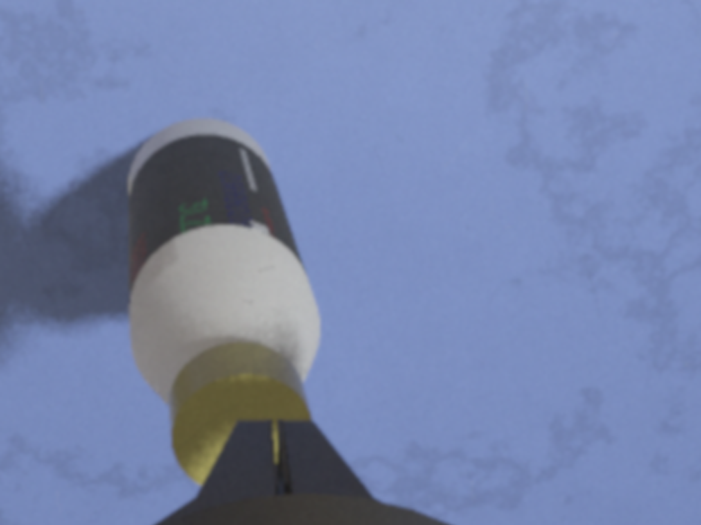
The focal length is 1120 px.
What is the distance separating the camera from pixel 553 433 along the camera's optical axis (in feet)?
1.393

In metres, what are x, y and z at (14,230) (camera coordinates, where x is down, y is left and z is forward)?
(-0.010, 0.108, 0.351)

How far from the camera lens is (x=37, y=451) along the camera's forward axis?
0.389 metres

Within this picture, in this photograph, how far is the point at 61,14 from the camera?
32.4cm

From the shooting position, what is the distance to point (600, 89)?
36.7 cm

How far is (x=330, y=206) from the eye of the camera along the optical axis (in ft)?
1.206

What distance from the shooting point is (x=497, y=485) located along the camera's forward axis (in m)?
0.431

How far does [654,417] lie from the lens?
429 millimetres

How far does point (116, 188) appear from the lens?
1.151 ft

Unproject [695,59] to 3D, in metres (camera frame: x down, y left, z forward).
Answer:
(-0.065, -0.109, 0.369)

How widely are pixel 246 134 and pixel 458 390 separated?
12.6 centimetres

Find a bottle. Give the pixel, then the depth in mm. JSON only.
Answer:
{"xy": [215, 289], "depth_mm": 253}
